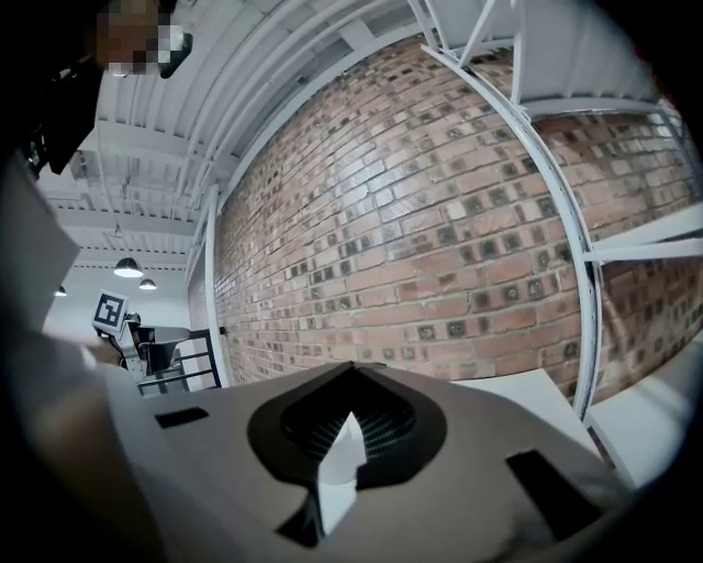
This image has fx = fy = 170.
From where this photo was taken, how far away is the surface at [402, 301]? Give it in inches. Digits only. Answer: 18.5
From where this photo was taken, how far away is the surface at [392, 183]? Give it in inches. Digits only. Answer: 19.2
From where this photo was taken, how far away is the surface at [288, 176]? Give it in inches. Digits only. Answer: 32.3
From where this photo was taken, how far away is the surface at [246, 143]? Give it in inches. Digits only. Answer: 57.0
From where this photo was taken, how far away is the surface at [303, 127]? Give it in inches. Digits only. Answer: 30.7
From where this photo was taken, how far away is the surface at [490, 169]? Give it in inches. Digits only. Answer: 12.8
